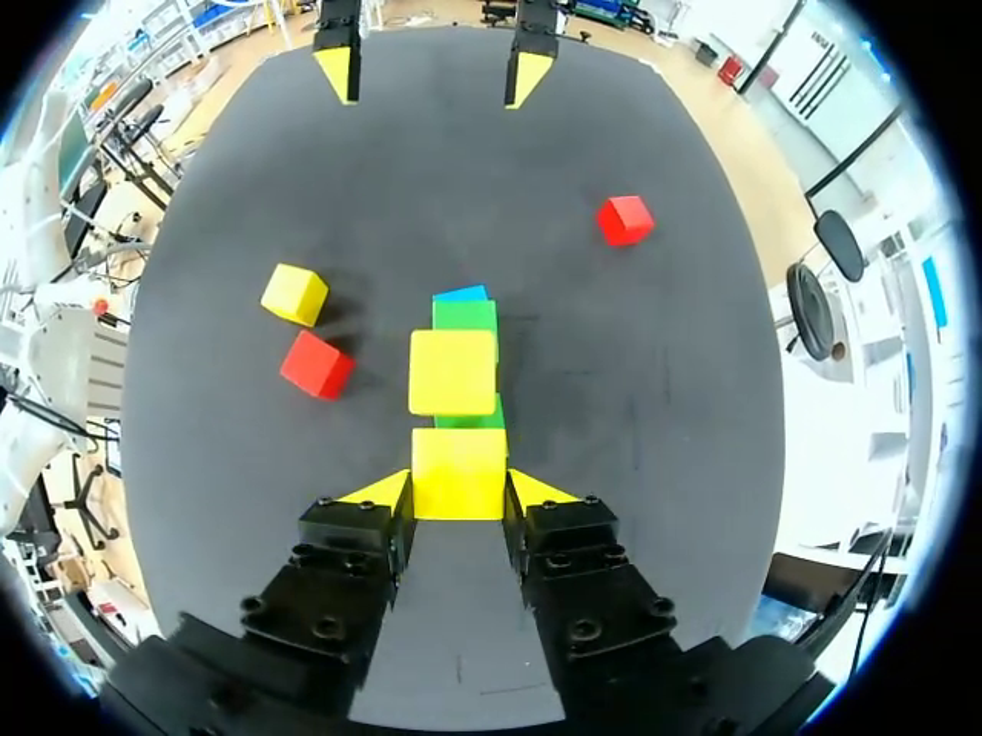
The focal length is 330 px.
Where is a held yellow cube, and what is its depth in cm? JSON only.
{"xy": [459, 465], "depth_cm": 9.4}
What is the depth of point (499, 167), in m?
0.239
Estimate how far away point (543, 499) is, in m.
0.081
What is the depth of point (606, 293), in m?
0.221
